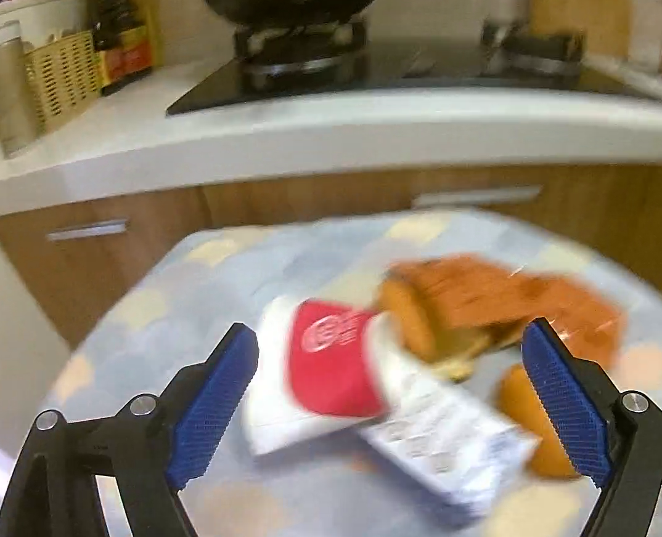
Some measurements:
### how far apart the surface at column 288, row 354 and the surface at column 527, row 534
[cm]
17.3 cm

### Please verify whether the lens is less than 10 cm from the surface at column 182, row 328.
no

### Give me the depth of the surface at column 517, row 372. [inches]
8.5 in

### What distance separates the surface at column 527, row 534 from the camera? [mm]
156 mm

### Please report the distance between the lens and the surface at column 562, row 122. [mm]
313 mm

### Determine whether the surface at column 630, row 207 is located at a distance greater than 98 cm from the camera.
no

